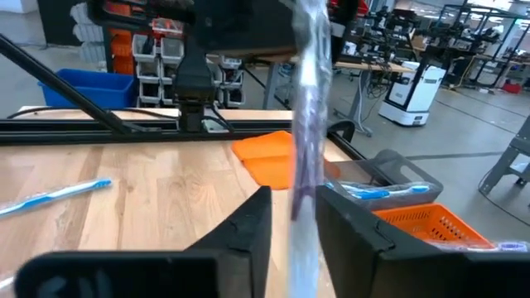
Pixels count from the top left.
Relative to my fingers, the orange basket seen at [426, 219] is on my right.
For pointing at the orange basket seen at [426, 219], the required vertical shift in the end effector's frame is down.
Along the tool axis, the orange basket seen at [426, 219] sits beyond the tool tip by 11.0 inches.
